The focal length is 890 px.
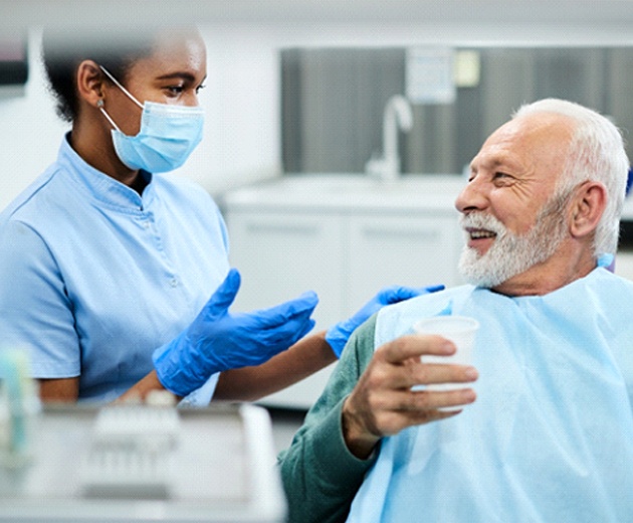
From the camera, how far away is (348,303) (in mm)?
3828

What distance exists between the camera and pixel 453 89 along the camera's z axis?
4.27m

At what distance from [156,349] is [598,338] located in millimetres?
801

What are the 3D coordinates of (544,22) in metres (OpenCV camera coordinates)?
(0.16, -0.17, 0.64)

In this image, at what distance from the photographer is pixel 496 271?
5.24 feet

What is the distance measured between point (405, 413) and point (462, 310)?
1.56ft

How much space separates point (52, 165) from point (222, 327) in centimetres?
45

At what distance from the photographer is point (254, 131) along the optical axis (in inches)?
168

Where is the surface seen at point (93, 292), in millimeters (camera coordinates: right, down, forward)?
(-396, 55, 1591)

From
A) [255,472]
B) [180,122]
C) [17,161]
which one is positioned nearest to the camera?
[255,472]

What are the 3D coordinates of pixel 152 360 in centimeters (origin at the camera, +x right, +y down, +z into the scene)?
(-31, 19, 169)

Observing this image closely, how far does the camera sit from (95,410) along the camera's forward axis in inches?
28.9

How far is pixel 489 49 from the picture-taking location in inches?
164

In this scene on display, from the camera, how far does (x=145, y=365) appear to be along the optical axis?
1.69 meters

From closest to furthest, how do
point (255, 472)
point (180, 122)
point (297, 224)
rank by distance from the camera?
point (255, 472) → point (180, 122) → point (297, 224)

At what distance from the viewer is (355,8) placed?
621 millimetres

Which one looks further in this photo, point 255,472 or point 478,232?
point 478,232

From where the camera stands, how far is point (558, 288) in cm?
166

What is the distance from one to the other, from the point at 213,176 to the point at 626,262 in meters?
1.73

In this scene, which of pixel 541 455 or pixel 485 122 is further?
pixel 485 122

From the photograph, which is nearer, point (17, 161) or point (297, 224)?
point (17, 161)

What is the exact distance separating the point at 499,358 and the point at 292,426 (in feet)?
8.32

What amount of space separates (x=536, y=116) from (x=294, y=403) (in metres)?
2.53
